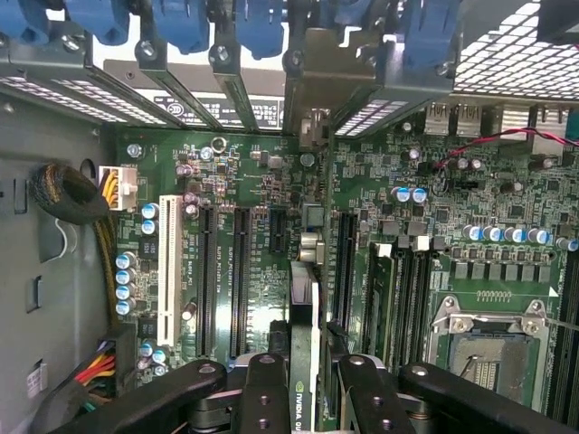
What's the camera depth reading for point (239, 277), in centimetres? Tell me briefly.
The depth of point (239, 277) is 21.2cm.
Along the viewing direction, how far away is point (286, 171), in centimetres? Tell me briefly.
The z-distance from the camera to point (286, 171) is 20.8cm.
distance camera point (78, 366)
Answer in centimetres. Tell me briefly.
Measured from the camera, point (78, 366) is 17.9cm away.
